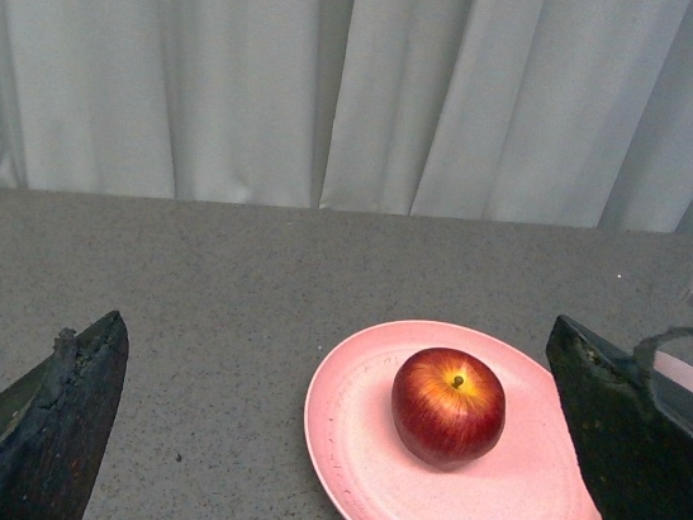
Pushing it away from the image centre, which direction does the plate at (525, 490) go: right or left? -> Right
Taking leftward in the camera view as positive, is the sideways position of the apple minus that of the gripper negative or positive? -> Negative
